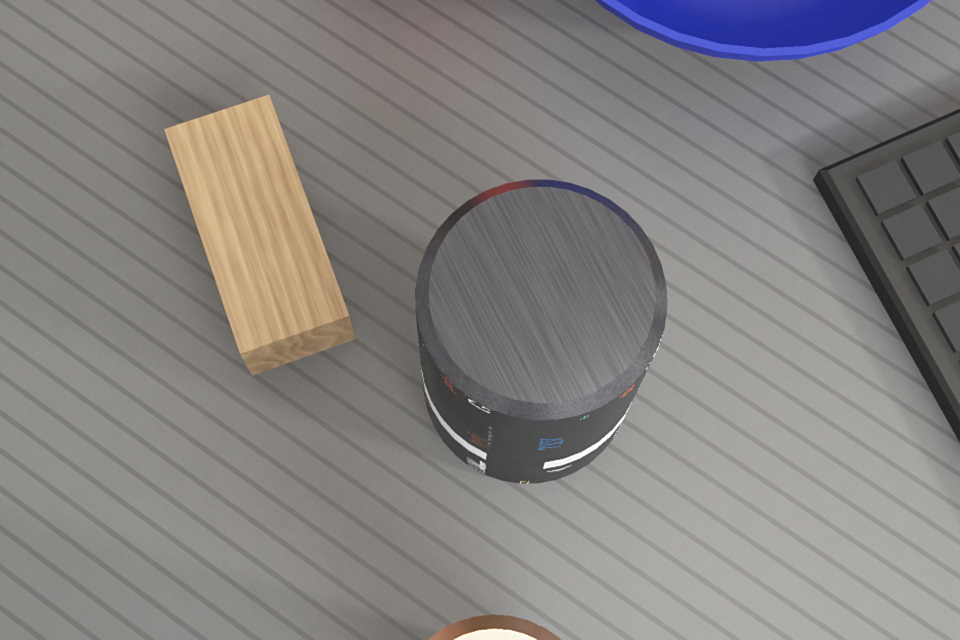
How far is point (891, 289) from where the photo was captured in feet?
1.727

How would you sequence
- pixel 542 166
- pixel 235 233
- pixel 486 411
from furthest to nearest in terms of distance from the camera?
pixel 542 166 → pixel 235 233 → pixel 486 411

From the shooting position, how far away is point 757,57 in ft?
1.675

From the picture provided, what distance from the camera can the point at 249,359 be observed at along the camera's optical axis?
509 mm

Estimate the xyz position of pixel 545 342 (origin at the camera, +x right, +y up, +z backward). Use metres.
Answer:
(0.019, -0.006, -0.418)

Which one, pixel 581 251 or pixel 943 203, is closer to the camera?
pixel 581 251

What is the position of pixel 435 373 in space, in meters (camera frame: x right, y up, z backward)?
(-0.013, -0.016, -0.432)

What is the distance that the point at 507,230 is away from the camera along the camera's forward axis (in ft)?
1.404

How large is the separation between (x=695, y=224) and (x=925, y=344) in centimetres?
9.4

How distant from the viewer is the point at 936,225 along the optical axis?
1.748ft

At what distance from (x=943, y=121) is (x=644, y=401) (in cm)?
15.5

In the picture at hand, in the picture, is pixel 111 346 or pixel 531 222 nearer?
pixel 531 222

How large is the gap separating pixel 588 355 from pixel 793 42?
19.0cm

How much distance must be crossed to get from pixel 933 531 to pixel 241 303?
25.6 centimetres

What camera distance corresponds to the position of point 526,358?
1.368ft

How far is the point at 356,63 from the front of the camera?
1.850 ft

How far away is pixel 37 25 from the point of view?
22.32 inches
